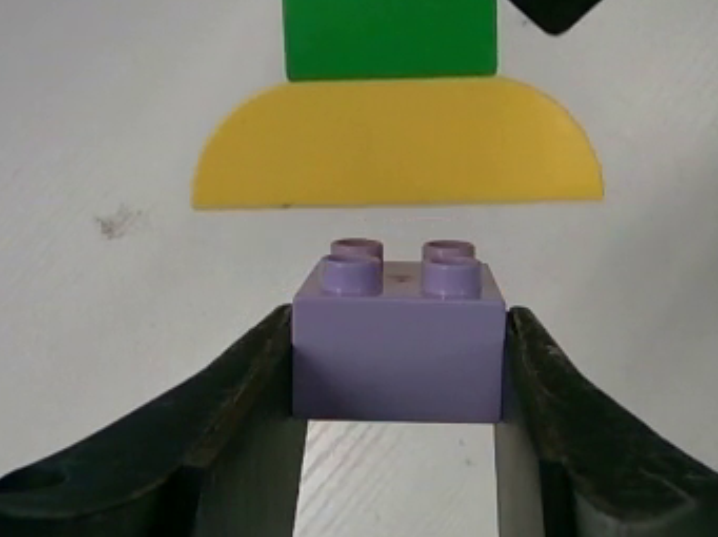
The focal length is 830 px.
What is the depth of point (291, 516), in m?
0.132
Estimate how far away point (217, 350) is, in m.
0.327
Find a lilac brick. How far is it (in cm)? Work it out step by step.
Location: (407, 352)
Opposite edges: (293, 332), (504, 332)
Size in pixels = 504 − 293 = 211 px
Real size ≈ 3.1 cm
Distance from the camera = focal length × real size ÷ size in pixels = 830 × 3.1 ÷ 211 = 12.2 cm
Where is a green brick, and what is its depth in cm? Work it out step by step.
Location: (403, 9)
Opposite edges: (284, 16), (495, 8)
Size in pixels = √((495 − 284)² + (16 − 8)²) = 211 px
Real size ≈ 3.1 cm
Distance from the camera = focal length × real size ÷ size in pixels = 830 × 3.1 ÷ 211 = 12.2 cm
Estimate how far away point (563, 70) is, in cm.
33.7
